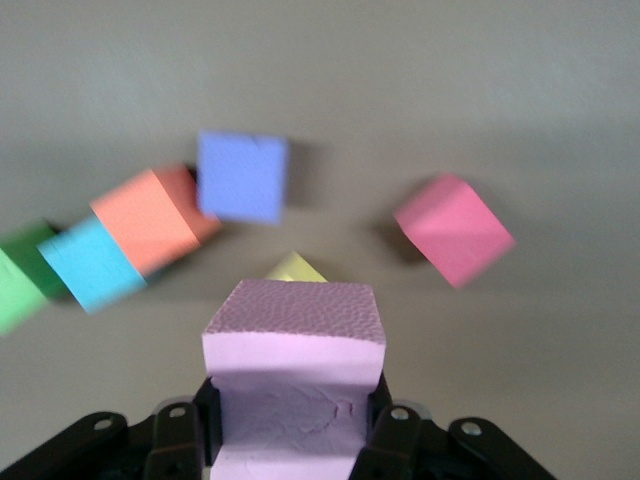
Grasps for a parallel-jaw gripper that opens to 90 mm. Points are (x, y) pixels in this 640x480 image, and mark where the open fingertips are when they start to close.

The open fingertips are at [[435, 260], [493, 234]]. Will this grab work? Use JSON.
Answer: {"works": false, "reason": "too_narrow"}

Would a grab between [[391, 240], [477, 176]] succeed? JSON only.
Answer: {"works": true}

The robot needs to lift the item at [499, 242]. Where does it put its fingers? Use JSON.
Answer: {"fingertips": [[411, 257], [489, 196]]}

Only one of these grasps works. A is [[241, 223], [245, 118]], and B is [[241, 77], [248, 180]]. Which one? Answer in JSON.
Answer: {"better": "A", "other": "finger_hits_object"}

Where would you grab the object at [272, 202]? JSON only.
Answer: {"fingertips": [[198, 168], [300, 178]]}

